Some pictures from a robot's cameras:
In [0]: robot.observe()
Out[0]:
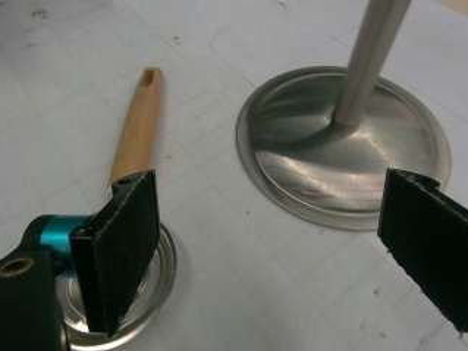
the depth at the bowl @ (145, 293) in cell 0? About 16.5 cm.
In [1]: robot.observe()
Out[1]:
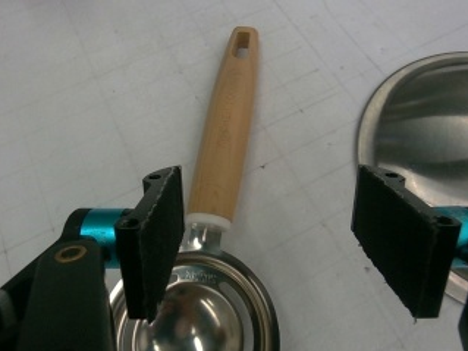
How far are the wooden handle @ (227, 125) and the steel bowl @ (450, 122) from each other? About 11.7 cm.
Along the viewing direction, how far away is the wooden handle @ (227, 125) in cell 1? About 15.6 cm.
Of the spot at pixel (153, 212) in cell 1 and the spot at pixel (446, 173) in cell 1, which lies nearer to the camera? The spot at pixel (153, 212) in cell 1.
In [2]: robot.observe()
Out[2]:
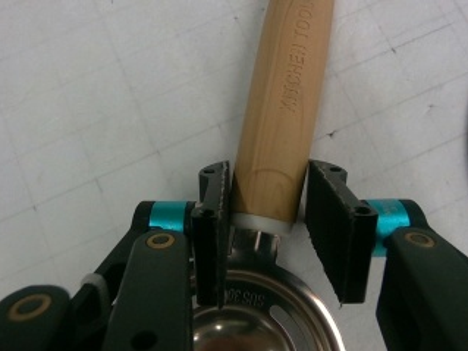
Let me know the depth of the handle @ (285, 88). About 10.0 cm.
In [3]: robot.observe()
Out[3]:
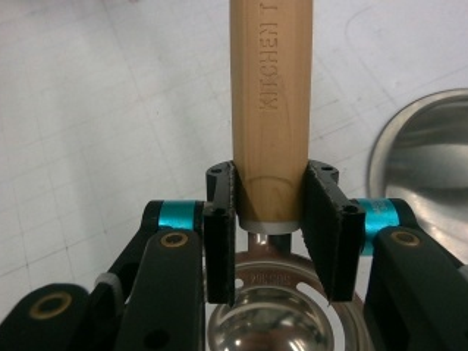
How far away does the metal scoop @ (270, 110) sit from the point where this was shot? About 8.9 cm.
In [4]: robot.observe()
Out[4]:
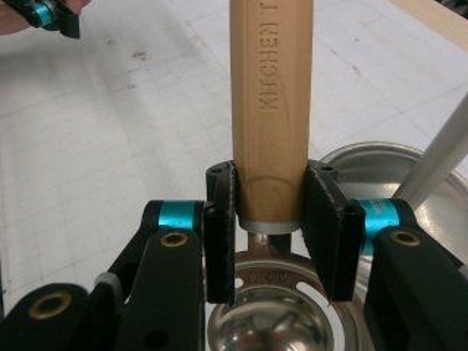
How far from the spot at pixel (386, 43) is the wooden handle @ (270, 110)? About 36.4 cm.
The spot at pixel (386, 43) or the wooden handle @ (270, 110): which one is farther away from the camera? The spot at pixel (386, 43).
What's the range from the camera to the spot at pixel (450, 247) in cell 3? About 16.5 cm.
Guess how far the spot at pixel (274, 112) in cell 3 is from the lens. About 8.9 cm.
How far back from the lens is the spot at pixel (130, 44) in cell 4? About 40.2 cm.
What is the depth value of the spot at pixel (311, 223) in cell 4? About 9.0 cm.
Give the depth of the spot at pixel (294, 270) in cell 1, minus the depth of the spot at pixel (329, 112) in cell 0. -8.5 cm.
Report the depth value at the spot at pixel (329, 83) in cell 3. About 21.8 cm.
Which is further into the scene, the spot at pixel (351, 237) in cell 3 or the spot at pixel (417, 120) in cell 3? The spot at pixel (417, 120) in cell 3.
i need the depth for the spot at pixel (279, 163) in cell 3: About 9.3 cm.
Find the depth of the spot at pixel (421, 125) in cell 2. About 11.2 cm.
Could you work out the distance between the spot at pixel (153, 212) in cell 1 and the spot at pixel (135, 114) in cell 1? About 12.0 cm.
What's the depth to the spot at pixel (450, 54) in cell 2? About 11.5 cm.
